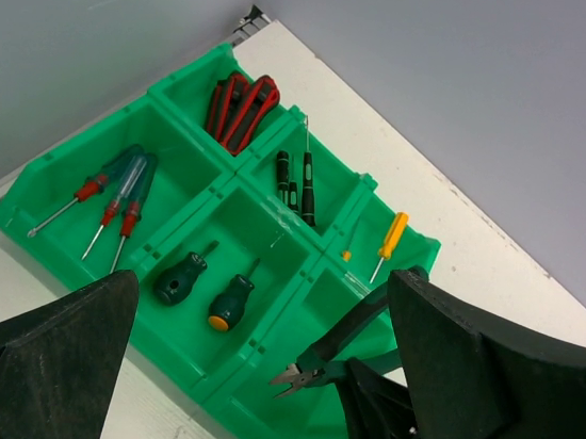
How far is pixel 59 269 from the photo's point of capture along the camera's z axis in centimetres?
33.9

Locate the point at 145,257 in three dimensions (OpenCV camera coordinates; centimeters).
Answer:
(-12.2, 3.1, 33.7)

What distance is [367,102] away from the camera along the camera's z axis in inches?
27.85

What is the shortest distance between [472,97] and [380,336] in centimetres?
39.4

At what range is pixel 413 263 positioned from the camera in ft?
1.698

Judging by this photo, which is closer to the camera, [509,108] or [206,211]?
[206,211]

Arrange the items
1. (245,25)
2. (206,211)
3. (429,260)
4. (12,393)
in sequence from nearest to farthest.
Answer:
(12,393) < (206,211) < (429,260) < (245,25)

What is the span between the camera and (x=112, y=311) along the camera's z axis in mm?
126

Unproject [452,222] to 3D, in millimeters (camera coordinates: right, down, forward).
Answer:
(256, 5, 678)

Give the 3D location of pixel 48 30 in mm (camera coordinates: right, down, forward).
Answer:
(-201, -155, 335)

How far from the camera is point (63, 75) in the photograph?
1.285 feet

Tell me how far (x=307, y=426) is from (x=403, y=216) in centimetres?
27.9

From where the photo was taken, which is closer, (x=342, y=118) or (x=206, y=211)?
(x=206, y=211)

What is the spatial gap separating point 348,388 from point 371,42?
0.515m

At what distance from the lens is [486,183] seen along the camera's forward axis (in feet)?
2.291

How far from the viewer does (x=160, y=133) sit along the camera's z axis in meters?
0.421

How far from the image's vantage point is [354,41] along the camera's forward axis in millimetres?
655

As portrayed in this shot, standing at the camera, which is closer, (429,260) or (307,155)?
(429,260)

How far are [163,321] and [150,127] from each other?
0.195 m

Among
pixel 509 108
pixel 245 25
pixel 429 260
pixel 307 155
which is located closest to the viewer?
pixel 429 260

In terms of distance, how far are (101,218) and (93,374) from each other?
31.7 centimetres

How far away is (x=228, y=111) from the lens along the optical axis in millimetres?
491

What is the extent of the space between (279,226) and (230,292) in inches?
3.23
